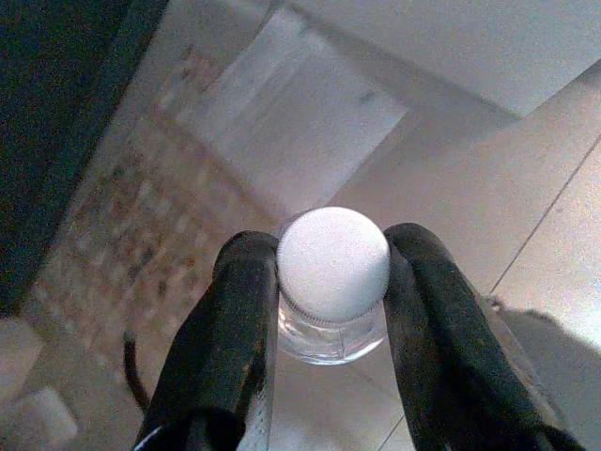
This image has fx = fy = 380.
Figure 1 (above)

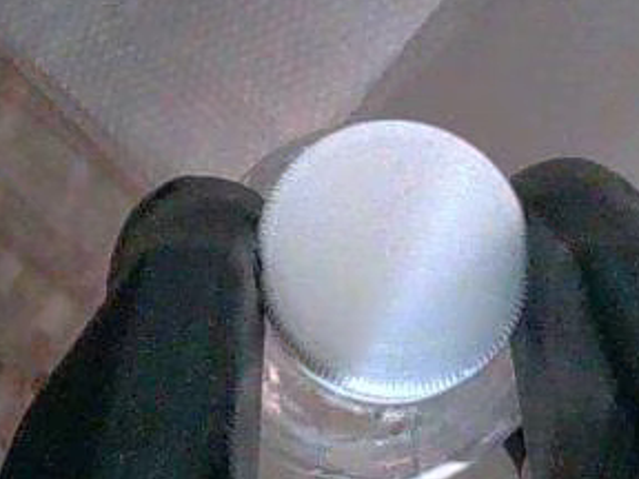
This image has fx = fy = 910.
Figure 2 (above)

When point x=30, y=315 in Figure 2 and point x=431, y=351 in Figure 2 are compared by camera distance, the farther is point x=30, y=315 in Figure 2.
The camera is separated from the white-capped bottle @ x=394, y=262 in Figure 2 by 86 mm.
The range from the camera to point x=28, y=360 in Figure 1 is 794 mm.
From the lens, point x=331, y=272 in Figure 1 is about 87 mm away.
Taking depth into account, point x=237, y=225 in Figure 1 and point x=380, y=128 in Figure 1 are 310 mm apart.
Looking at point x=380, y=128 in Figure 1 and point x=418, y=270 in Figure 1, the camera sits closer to point x=418, y=270 in Figure 1.
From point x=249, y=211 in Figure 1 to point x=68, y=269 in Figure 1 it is 443 mm.
